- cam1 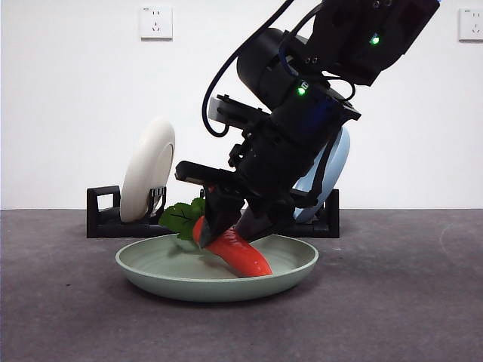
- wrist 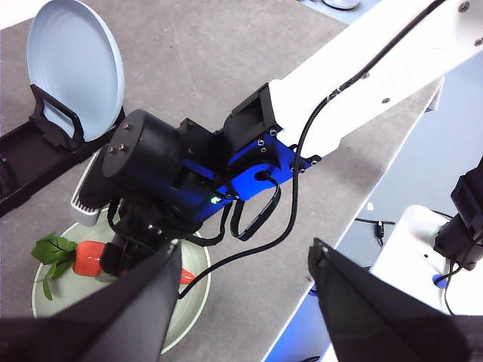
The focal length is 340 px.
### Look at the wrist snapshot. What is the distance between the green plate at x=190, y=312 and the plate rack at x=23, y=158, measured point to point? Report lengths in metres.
About 0.35 m.

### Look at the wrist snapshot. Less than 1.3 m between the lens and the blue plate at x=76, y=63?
Yep.

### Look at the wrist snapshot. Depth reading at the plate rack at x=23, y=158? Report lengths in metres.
About 0.52 m.

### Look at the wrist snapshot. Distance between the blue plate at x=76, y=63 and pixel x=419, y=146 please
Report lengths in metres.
About 1.54 m.

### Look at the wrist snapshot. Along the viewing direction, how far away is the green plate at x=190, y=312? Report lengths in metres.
About 0.40 m.

